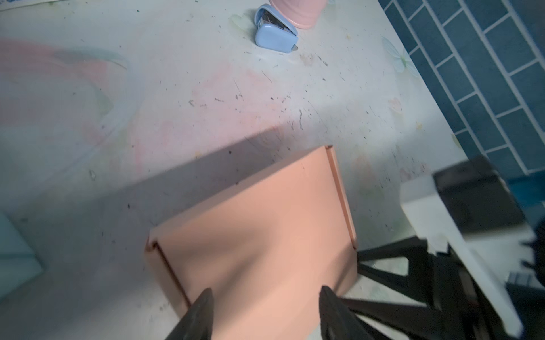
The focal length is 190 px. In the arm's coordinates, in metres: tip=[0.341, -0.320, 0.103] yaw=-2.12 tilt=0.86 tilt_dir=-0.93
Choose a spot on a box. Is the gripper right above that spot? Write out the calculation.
Box: pixel (264, 243)
Going straight down, the gripper lands at: (238, 284)
Offset right in the image ≈ 0.016 m
Offset up in the image ≈ 0.025 m
Image right, in the arm's axes = (cos(yaw), sin(yaw)) = (cos(-2.12), sin(-2.12)) = (-0.522, -0.853)
Image up, in the arm's axes = (-sin(yaw), cos(yaw)) = (0.853, -0.522)
Move = offset right · image right + offset up · image up = 0.016 · (-0.522, -0.853) + 0.025 · (0.853, -0.522) = (0.013, -0.027) m
Target = tip + move = (0.341, -0.320) + (0.013, -0.027) = (0.354, -0.347) m
Length of the move = √(0.013² + (-0.027)²) = 0.030 m
Lined up (within 0.02 m)? 0.030 ≥ 0.02, so no
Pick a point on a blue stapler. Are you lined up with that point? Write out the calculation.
Blue stapler: pixel (277, 32)
Going straight down, the gripper lands at: (238, 284)
Offset right in the image ≈ 0.045 m
Offset up in the image ≈ 0.273 m
Image right, in the arm's axes = (cos(yaw), sin(yaw)) = (cos(-2.12), sin(-2.12)) = (-0.522, -0.853)
Image up, in the arm's axes = (-sin(yaw), cos(yaw)) = (0.853, -0.522)
Move = offset right · image right + offset up · image up = 0.045 · (-0.522, -0.853) + 0.273 · (0.853, -0.522) = (0.209, -0.181) m
Target = tip + move = (0.341, -0.320) + (0.209, -0.181) = (0.550, -0.501) m
Length of the move = √(0.209² + (-0.181)²) = 0.276 m
Lined up (within 0.02 m)? 0.276 ≥ 0.02, so no
